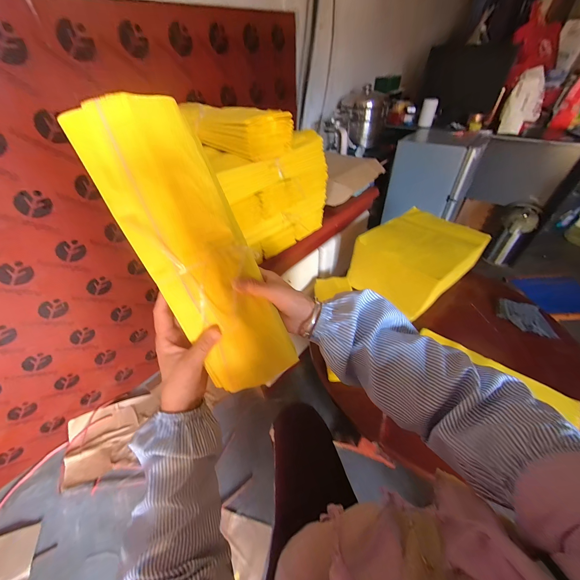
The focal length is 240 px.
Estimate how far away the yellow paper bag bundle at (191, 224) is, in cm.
30.8
